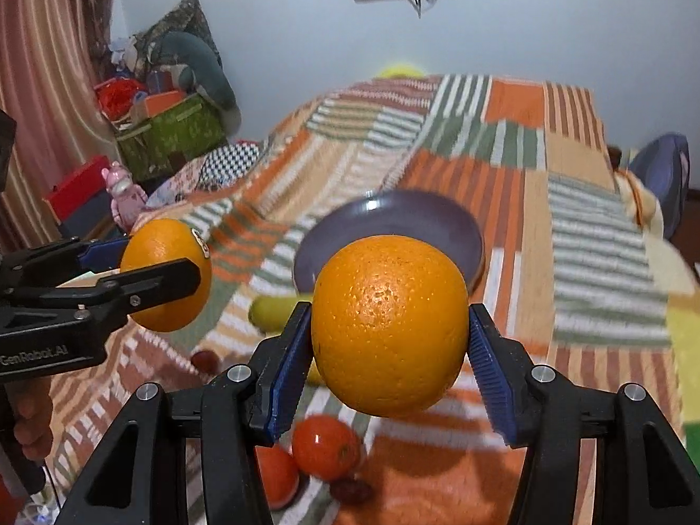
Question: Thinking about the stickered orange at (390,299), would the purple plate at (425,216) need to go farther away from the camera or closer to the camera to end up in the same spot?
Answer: Closer

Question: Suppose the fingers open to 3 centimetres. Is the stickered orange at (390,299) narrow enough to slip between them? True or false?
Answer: False

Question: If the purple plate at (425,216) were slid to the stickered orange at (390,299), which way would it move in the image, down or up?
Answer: Down

